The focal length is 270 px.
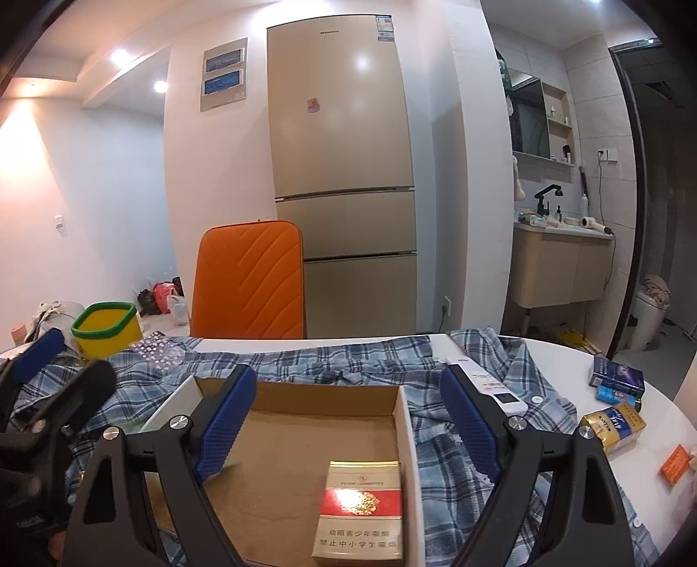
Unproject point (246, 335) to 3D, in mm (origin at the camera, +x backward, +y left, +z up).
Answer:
(-639, 259, -105)

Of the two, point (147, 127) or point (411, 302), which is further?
point (147, 127)

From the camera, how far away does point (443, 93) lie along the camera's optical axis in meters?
0.981

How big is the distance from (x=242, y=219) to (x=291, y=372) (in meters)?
1.350

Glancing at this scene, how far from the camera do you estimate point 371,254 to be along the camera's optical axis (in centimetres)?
99.9

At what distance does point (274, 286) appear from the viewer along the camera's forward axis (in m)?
0.570

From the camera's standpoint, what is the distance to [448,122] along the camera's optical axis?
3.327 ft

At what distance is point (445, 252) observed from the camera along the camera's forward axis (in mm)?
1346

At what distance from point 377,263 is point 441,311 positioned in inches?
26.68

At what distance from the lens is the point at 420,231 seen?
1.496 m

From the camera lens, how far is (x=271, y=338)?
0.588m

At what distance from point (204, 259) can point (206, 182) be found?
1.042m

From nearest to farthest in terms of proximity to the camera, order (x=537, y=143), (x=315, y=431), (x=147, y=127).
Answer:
1. (x=315, y=431)
2. (x=537, y=143)
3. (x=147, y=127)

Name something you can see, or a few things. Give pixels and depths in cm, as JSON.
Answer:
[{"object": "plaid shirt", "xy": [349, 358], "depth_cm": 36.1}, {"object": "cigarette carton", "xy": [360, 510], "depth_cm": 13.7}, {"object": "cardboard box", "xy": [323, 441], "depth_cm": 23.1}]

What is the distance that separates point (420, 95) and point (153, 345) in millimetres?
1666

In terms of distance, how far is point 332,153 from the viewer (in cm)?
86.9

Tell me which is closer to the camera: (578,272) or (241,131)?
(578,272)

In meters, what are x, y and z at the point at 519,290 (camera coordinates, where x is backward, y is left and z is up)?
(-1.165, -0.875, 0.018)
